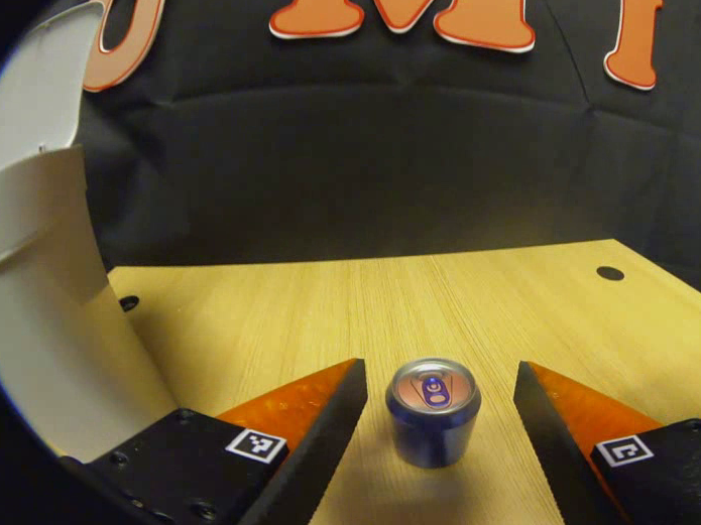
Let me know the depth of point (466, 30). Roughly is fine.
0.30 m

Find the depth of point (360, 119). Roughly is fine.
0.40 m

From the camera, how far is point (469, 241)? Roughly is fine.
0.57 m

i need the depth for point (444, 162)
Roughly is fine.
0.44 m

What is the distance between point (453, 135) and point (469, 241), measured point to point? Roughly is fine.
0.24 m

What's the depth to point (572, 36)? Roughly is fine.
0.28 m

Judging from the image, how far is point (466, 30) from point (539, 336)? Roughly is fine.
0.49 m

